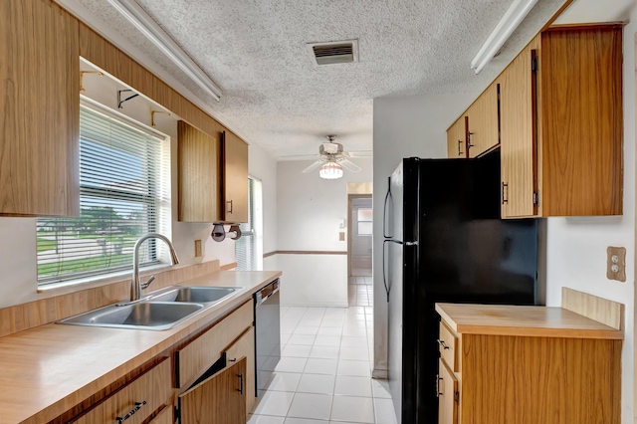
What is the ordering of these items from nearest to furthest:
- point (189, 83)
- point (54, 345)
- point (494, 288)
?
point (54, 345) → point (494, 288) → point (189, 83)

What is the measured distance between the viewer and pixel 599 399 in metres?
1.21

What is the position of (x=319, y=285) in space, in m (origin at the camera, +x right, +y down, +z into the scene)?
(0.02, 1.18, 4.84)

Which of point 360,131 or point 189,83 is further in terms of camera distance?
point 360,131

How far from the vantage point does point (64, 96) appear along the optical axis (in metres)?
1.07

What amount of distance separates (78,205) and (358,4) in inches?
60.1

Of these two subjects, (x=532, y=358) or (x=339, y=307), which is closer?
(x=532, y=358)

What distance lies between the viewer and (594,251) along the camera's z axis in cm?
132

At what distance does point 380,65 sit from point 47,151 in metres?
1.89

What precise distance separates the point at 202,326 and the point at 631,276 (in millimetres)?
1813

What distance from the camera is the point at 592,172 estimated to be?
1.24 meters

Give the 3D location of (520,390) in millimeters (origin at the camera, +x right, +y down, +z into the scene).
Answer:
(837, 742, 1246)

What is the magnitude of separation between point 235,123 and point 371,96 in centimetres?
151

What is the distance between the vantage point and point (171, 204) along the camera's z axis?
90.7 inches

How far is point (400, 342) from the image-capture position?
1.82m

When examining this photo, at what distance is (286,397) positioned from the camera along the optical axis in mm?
2334

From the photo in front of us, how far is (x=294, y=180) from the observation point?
495 cm

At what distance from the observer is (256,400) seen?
7.36 feet

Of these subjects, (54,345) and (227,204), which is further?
(227,204)

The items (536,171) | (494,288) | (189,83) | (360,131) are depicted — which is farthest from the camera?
(360,131)

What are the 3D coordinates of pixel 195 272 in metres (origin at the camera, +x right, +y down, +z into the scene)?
(-1.03, 0.51, 2.52)

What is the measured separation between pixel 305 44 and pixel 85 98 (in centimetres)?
124

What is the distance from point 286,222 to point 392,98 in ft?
9.36
